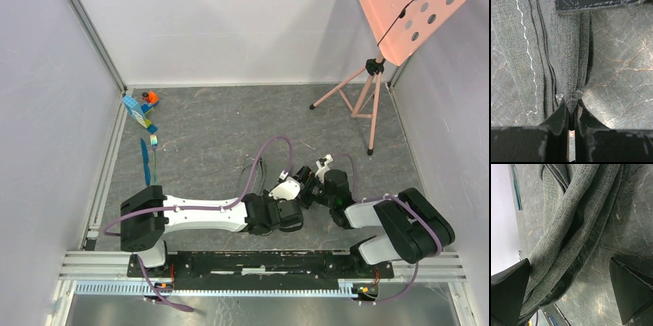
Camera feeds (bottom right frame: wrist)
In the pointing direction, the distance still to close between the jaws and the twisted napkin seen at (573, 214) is 24 mm.
